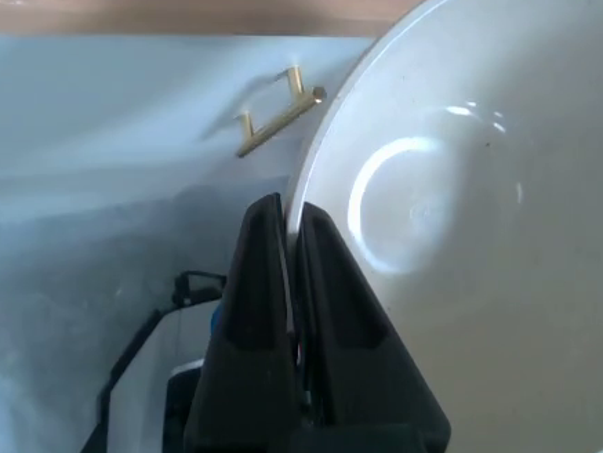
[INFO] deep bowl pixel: (504, 217)
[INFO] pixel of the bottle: Not in view
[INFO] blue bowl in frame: No
